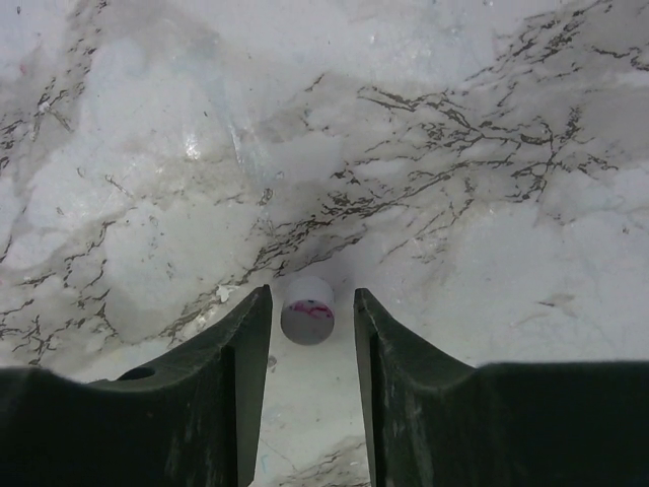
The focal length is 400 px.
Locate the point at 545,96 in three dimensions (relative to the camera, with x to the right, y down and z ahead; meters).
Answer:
(0.077, -0.053, 0.139)

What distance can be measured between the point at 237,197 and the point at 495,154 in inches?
3.82

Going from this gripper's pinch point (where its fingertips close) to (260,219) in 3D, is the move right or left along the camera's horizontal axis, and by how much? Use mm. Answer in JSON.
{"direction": "left", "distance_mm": 20}

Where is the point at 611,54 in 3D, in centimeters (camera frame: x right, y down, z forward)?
(9.7, -6.6, 13.5)

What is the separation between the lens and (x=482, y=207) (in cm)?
15.2

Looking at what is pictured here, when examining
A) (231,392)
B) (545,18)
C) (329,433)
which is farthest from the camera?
(329,433)

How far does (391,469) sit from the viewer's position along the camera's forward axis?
67mm

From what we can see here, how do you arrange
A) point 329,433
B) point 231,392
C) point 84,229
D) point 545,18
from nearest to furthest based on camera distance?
point 231,392 < point 545,18 < point 84,229 < point 329,433

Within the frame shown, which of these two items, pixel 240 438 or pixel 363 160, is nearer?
pixel 240 438

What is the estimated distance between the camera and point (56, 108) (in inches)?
5.51

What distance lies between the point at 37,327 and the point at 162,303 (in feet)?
0.187

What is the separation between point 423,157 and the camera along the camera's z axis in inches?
5.74

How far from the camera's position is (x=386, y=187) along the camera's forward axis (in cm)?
14.9

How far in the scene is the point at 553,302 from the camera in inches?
6.48

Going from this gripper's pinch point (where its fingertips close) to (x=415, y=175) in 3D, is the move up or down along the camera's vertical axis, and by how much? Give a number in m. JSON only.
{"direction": "up", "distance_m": 0.046}

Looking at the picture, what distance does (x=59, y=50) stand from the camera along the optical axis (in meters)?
0.134

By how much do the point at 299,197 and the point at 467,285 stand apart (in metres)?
0.077

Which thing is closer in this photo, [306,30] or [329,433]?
[306,30]

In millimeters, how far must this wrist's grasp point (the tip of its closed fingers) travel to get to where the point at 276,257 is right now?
23

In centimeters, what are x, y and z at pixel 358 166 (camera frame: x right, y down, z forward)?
(1.1, -2.9, 14.7)

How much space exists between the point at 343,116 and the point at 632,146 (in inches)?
4.21

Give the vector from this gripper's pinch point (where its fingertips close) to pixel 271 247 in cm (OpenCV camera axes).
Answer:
(-1.6, -1.9, 0.8)

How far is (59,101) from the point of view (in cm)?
13.9

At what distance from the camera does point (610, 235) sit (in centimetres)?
15.5

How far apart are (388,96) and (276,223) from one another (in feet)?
0.203

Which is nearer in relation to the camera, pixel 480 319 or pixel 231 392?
pixel 231 392

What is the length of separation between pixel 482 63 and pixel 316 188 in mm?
72
